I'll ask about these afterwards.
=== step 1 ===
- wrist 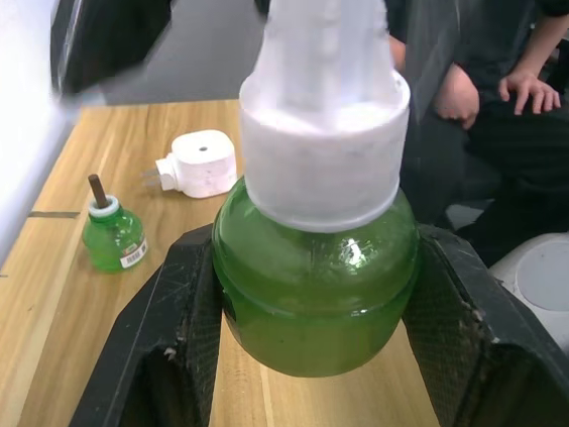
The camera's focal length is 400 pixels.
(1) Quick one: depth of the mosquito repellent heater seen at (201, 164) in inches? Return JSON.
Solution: {"value_in": 14.1}
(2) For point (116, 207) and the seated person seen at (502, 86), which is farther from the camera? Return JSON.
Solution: {"value": "seated person seen at (502, 86)"}
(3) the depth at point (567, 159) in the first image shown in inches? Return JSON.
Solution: {"value_in": 34.0}
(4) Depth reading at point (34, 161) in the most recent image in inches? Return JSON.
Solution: {"value_in": 16.2}
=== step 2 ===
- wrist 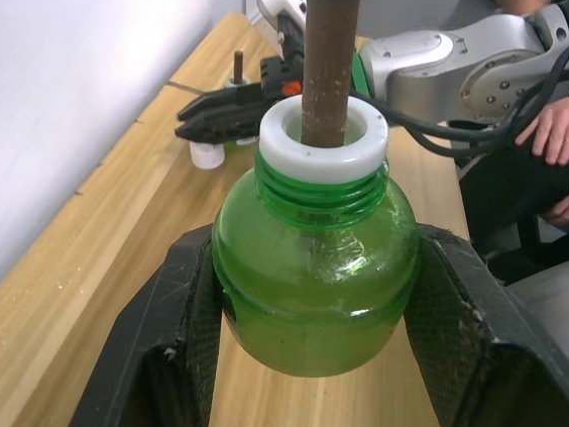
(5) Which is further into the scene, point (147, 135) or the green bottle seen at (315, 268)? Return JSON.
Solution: {"value": "point (147, 135)"}
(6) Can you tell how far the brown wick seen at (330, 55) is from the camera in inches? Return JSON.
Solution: {"value_in": 2.2}
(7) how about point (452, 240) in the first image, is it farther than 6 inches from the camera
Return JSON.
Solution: {"value": false}
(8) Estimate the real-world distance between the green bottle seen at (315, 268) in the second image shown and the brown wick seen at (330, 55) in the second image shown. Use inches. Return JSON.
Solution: {"value_in": 1.3}
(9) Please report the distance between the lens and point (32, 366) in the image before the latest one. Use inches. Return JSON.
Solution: {"value_in": 10.2}
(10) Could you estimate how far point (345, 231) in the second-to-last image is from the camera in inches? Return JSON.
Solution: {"value_in": 2.5}
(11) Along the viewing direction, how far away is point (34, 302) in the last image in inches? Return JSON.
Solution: {"value_in": 9.5}
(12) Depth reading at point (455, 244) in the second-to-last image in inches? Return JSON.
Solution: {"value_in": 2.9}
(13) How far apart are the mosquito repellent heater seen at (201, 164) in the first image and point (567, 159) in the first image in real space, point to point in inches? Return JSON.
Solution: {"value_in": 33.7}
